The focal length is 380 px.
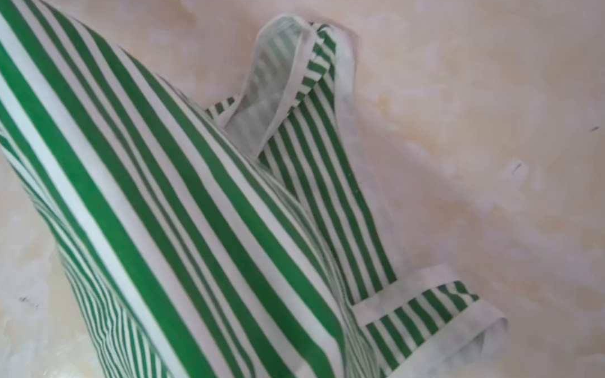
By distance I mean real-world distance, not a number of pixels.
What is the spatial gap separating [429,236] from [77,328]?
0.758 ft

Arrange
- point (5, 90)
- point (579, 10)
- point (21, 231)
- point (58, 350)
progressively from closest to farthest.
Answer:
point (5, 90) → point (58, 350) → point (21, 231) → point (579, 10)

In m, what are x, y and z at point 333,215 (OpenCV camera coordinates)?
(0.017, 0.016, 0.233)

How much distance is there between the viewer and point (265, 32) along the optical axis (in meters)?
0.273

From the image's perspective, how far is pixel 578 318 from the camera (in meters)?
0.226

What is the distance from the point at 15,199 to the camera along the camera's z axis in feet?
0.823

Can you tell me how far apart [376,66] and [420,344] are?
0.167m

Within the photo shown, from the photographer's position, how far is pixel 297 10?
0.290 m

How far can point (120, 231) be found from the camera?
0.079m

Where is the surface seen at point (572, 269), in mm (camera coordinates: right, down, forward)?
(146, 44, 234)

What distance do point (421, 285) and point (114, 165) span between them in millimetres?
186

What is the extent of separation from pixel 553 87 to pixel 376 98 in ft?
0.335

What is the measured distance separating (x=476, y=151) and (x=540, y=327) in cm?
10.0

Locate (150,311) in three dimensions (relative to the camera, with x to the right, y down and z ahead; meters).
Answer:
(-0.032, 0.024, 0.074)

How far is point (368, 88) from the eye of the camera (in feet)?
0.885

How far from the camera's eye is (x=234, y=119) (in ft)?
0.821

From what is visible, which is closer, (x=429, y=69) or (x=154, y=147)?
(x=154, y=147)

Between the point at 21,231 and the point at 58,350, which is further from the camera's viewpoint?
the point at 21,231

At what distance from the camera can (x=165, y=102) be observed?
0.365 feet

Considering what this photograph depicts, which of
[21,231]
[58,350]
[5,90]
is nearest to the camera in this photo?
[5,90]

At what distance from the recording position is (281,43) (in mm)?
267

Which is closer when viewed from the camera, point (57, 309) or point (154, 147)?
point (154, 147)

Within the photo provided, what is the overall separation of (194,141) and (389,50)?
0.202 metres
